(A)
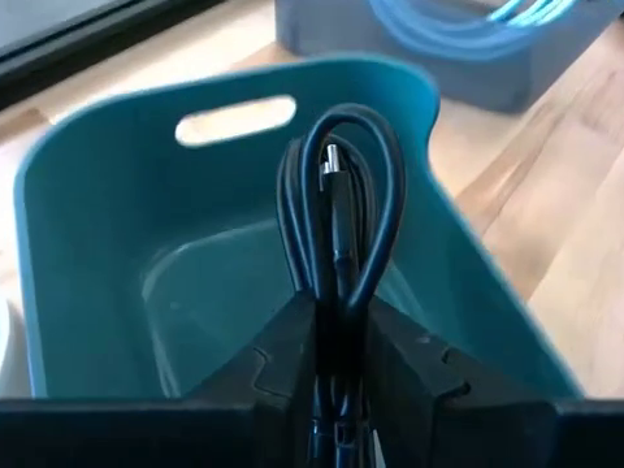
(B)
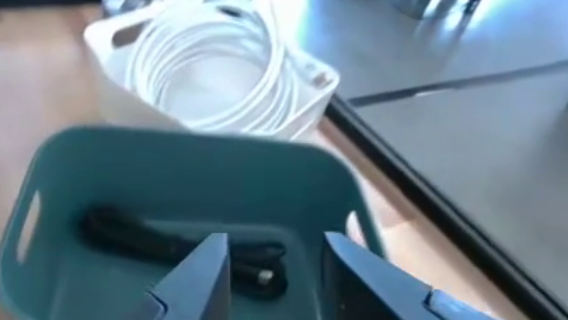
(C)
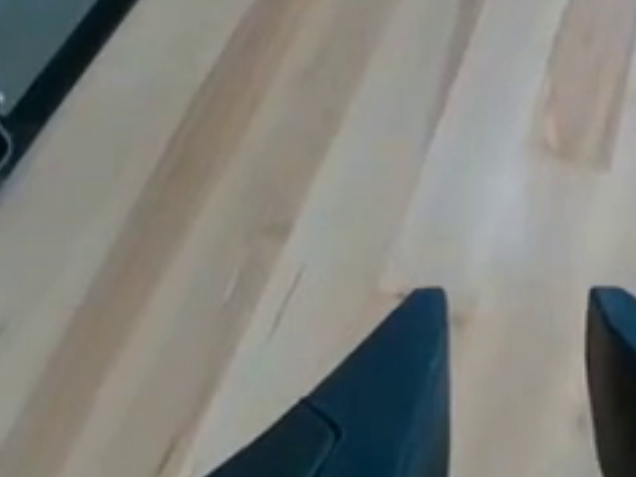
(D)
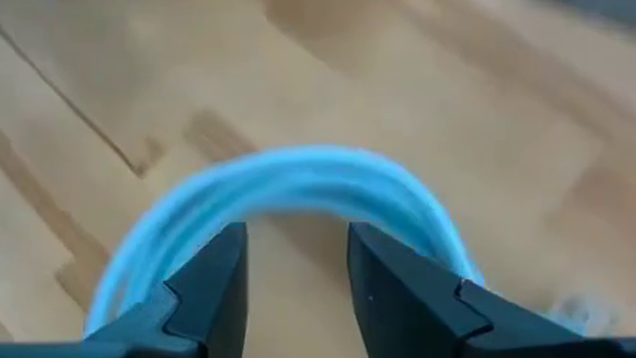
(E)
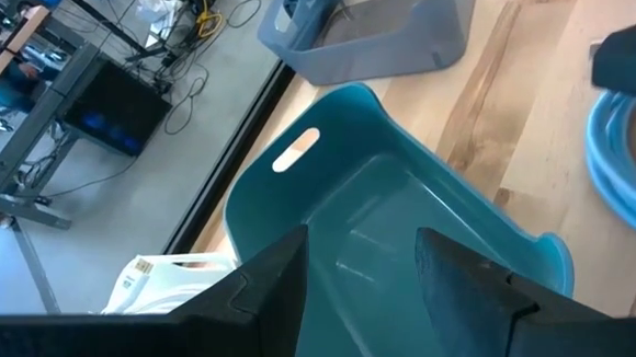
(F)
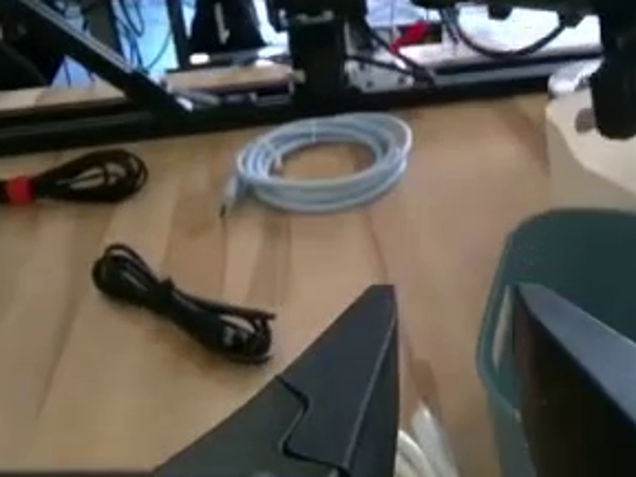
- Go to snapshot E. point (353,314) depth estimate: 0.260 m
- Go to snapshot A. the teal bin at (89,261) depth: 0.135 m
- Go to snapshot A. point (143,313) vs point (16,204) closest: point (16,204)
